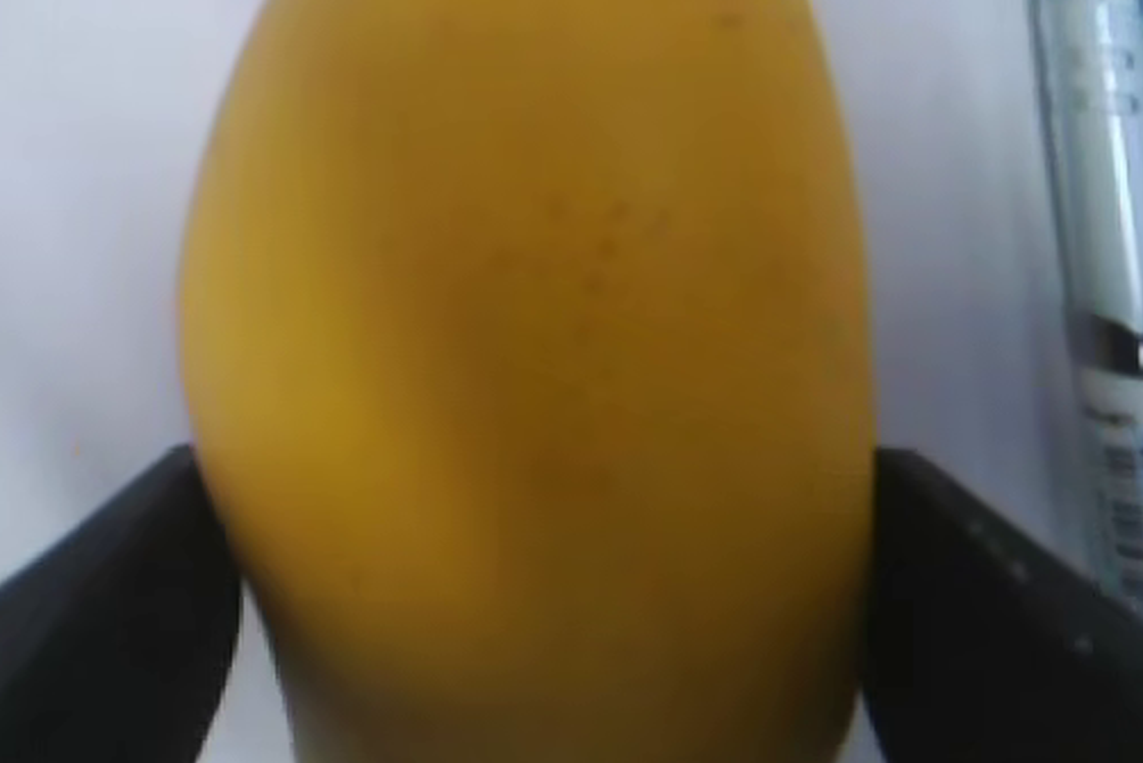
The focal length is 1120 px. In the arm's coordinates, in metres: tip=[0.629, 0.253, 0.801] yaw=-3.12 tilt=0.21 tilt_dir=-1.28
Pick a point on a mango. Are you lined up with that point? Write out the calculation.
Mango: pixel (529, 315)
Spot straight below the gripper: (543, 559)
Gap right in the image: about 0.000 m
Gap up in the image: about 0.035 m
Image right, in the arm's axes = (cos(yaw), sin(yaw)) = (cos(-3.12), sin(-3.12)) = (-1.000, -0.022)
Image up, in the arm's axes = (-sin(yaw), cos(yaw)) = (0.022, -1.000)
Move = gap right * image right + gap up * image up = 0.000 * (-1.000, -0.022) + 0.035 * (0.022, -1.000) = (0.001, -0.035) m
Target = tip + move = (0.629, 0.253) + (0.001, -0.035) = (0.630, 0.218) m
Length of the move = sqrt(0.001^2 + (-0.035)^2) = 0.035 m
Lined up (within 0.02 m)? 0.035 >= 0.02, so no
